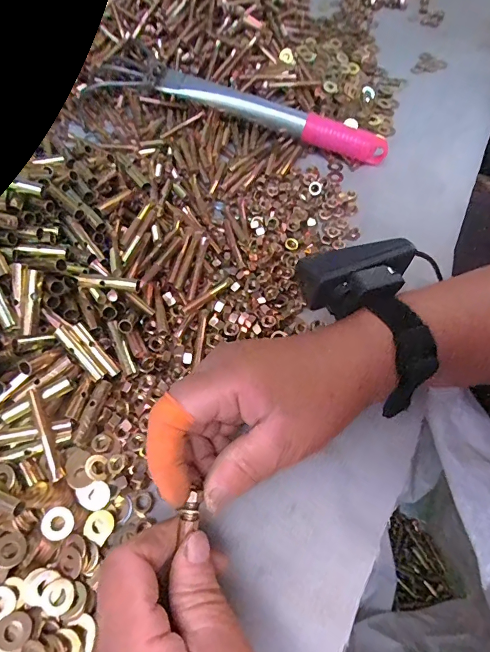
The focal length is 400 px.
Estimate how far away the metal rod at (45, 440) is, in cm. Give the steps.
Endpoints: (32, 388), (59, 480)
Physical size ≈ 5.8 cm
Size in pixels = √((59 − 32)² + (480 − 388)²) = 96 px
Depth = focal length × physical size / size in pixels = 400 × 5.8 / 96 = 24.2 cm
